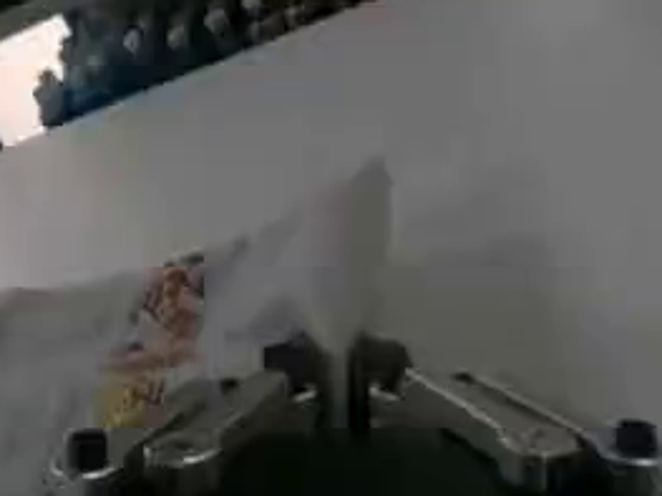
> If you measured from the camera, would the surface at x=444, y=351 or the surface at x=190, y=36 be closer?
surface at x=444, y=351
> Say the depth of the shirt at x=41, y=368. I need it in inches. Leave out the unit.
13.4
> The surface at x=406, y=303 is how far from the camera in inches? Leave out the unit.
11.4
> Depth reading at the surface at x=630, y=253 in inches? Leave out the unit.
10.2
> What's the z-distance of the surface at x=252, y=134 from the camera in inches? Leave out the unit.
17.3
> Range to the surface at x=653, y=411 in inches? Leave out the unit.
8.5
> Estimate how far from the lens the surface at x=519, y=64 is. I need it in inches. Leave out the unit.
14.6
